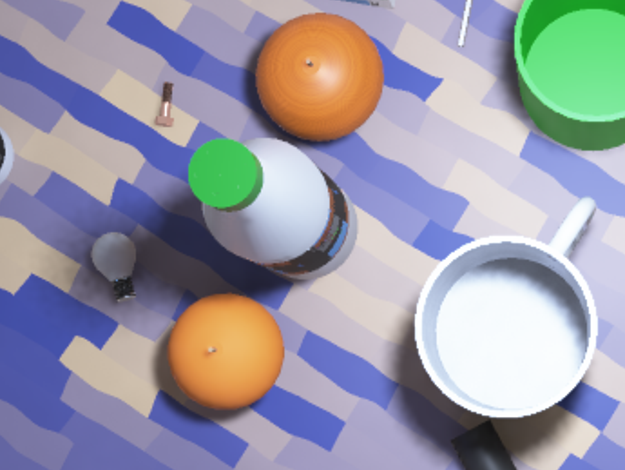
Operator: If I'm looking through this camera, how far away is the spot at <615, 0>?
[a] 49.0 centimeters [b] 27.4 centimeters [c] 87.4 centimeters
Robot: c
Operator: If I'm looking through this camera, how far away is the mug @ <604, 58>?
[a] 166.8 centimeters [b] 89.7 centimeters
Robot: b
Operator: If I'm looking through this camera, how far away is the spot at <259, 124>?
[a] 19.5 centimeters [b] 42.5 centimeters [c] 92.8 centimeters [d] 202.4 centimeters
Robot: c
Operator: If I'm looking through this camera, how far away is the spot at <11, 238>?
[a] 60.5 centimeters [b] 94.4 centimeters [c] 38.8 centimeters
Robot: b
